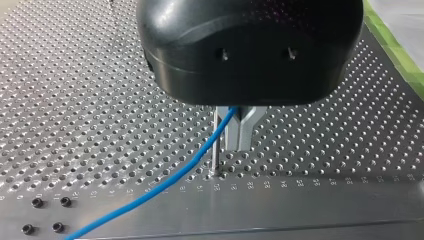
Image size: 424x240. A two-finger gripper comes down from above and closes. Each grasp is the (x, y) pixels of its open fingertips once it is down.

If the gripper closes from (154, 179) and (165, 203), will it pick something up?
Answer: Yes

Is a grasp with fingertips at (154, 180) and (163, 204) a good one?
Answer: Yes

